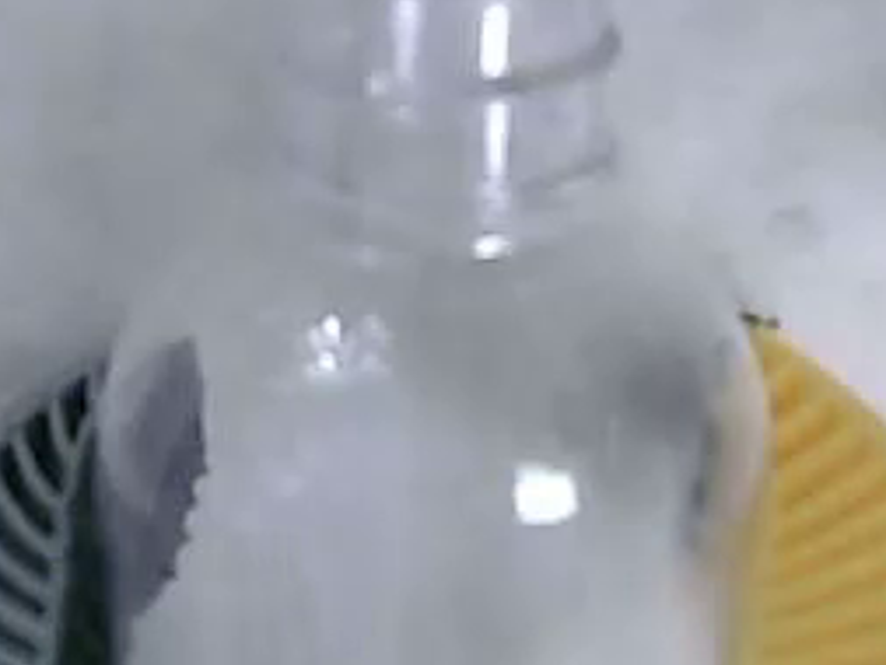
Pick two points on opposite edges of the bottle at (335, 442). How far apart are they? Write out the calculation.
Actual span ~ 5.7 cm
Edge pixels: (99, 442), (761, 442)
Span in the image = 761 - 99 = 662 px
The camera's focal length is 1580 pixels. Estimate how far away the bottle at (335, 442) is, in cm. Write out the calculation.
Distance from the camera = focal length * actual span / span in the image = 1580 * 5.7 / 662 = 13.6 cm
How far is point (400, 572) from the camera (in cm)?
12.4
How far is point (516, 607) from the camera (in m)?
0.124
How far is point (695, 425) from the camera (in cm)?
13.4
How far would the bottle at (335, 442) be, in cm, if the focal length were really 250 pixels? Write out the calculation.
Distance from the camera = focal length * actual span / span in the image = 250 * 5.7 / 662 = 2.2 cm
